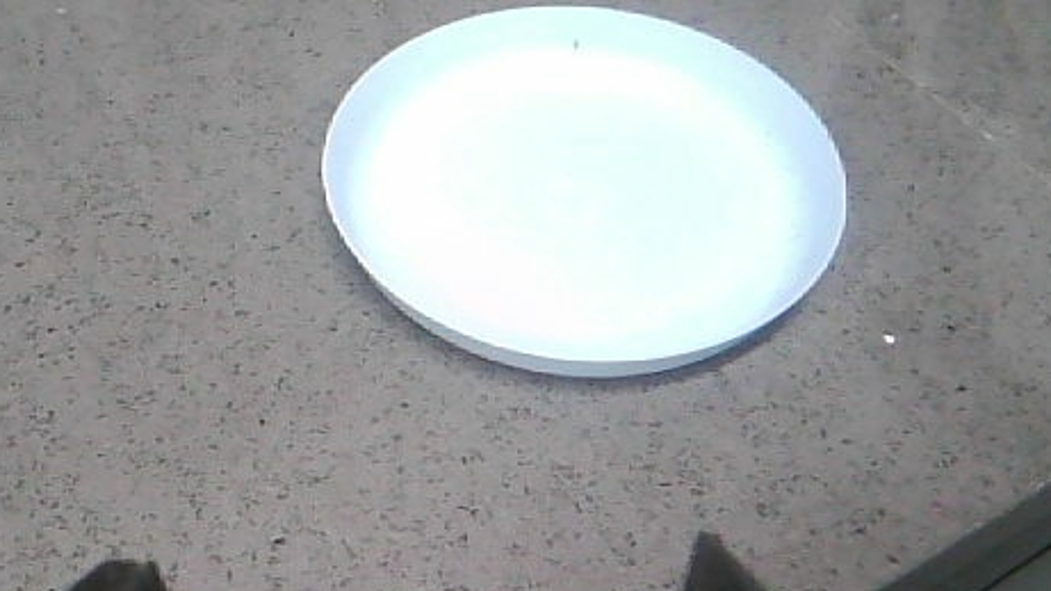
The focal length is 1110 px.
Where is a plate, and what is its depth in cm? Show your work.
Pixel: (587, 192)
Endpoints: (327, 191), (844, 191)
Apparent size = 844 - 327 = 517 px
Physical size ≈ 17.8 cm
Depth = focal length · physical size / apparent size = 1110 · 17.8 / 517 = 38.2 cm
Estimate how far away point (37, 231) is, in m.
0.393
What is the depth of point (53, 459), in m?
0.336
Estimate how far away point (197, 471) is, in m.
0.333
